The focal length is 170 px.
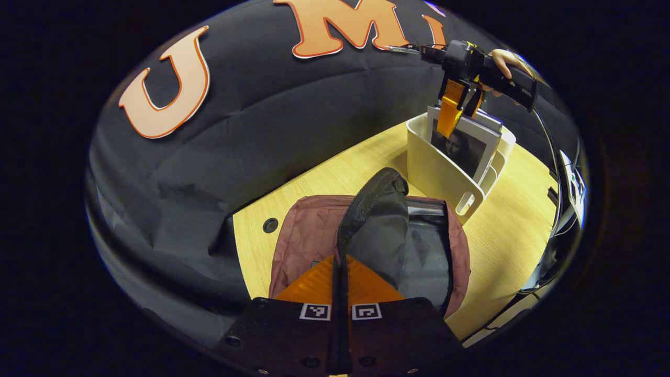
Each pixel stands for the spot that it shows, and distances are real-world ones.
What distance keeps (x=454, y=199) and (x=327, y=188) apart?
363mm

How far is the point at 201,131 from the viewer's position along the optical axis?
0.27m

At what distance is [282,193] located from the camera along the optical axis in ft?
1.82

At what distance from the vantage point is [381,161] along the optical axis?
1.777ft

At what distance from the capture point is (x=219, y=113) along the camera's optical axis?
0.880ft

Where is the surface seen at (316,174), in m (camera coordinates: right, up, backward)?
(-0.059, 0.067, -0.571)

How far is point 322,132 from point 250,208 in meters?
0.39

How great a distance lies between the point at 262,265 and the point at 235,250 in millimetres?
162

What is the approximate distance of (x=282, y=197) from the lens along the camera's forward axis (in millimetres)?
547

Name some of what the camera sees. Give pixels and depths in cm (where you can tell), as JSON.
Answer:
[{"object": "white bookshelf", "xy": [437, 175], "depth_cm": 32.6}, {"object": "schoolbag", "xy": [309, 238], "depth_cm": 32.1}, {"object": "wooden table", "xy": [502, 246]}]

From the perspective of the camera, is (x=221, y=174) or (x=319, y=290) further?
(x=221, y=174)

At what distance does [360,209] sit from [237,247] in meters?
0.51

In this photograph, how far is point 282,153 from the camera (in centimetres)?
45.6

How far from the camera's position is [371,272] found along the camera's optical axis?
4.19 inches

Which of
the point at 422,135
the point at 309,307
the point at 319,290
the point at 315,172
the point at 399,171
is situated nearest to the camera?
the point at 309,307

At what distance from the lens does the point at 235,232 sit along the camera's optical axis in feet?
1.65

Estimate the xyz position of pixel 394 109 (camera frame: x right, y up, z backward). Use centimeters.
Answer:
(22.4, 34.5, -51.9)

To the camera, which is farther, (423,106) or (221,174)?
(423,106)
